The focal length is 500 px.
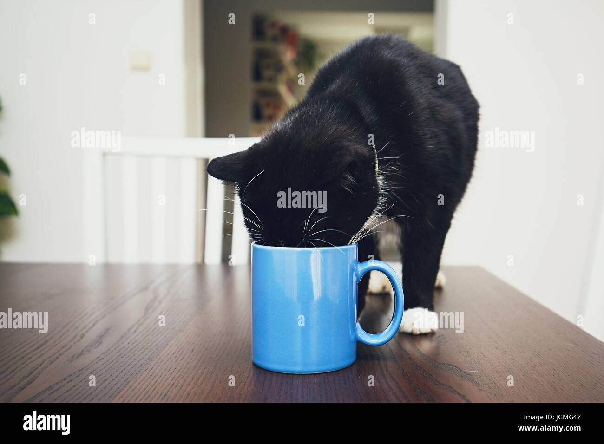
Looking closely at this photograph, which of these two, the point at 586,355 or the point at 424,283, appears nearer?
the point at 586,355

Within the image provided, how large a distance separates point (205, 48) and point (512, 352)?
4.55 metres

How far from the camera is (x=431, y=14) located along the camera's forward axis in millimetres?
5391

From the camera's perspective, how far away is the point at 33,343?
0.58 meters

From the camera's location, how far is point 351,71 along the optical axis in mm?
810

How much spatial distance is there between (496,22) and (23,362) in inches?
97.1

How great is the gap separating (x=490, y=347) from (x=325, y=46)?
6838mm

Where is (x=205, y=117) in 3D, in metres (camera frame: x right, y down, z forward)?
(-0.94, -1.02, 4.83)

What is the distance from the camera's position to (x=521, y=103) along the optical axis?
7.79ft

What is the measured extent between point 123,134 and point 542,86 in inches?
82.5

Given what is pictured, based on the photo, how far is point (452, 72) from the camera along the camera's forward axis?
872 mm

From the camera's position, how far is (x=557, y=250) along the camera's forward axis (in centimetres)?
241

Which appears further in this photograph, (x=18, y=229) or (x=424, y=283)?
(x=18, y=229)

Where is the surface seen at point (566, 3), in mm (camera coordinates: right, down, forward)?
(1237, -1020, 2320)

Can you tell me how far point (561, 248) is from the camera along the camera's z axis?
2410mm

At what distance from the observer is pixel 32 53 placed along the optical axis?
2533mm

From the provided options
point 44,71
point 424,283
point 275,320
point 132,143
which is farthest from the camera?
point 44,71

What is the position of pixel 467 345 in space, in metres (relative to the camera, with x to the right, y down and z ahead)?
(0.19, 0.14, 0.58)

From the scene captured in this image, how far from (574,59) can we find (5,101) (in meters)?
2.83

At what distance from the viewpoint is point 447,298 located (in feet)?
2.76

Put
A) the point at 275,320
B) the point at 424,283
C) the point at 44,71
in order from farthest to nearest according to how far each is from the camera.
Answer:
the point at 44,71 > the point at 424,283 > the point at 275,320

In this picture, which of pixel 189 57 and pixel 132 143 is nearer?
pixel 132 143

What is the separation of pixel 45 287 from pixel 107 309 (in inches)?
8.9
